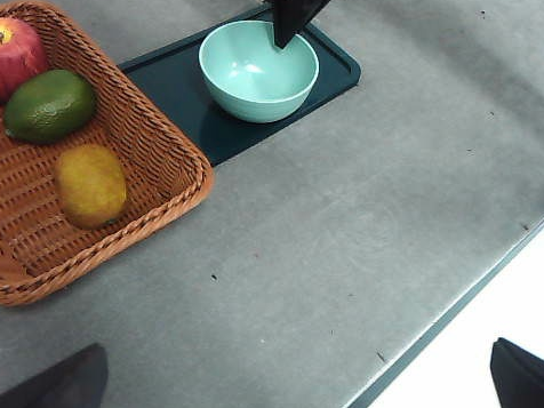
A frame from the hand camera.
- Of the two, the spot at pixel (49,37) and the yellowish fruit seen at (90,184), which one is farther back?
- The spot at pixel (49,37)
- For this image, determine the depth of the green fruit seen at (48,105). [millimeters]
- 468 millimeters
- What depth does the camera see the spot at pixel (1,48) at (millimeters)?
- 474 millimeters
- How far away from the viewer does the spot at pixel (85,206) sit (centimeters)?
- 42.6 centimeters
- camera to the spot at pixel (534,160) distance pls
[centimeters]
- 57.7 centimeters
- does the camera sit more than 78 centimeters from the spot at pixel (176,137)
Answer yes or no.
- No
